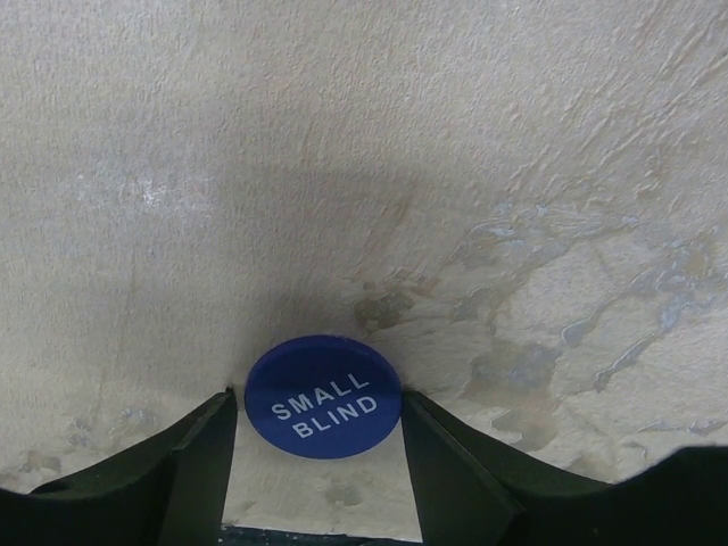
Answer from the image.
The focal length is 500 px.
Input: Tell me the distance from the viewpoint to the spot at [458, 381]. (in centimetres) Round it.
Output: approx. 15 cm
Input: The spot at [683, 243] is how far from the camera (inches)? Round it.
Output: approx. 5 in
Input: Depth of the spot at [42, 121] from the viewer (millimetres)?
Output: approx. 107 mm
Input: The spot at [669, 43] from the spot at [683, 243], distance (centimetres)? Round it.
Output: approx. 5 cm
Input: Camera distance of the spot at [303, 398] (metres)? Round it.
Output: approx. 0.15 m
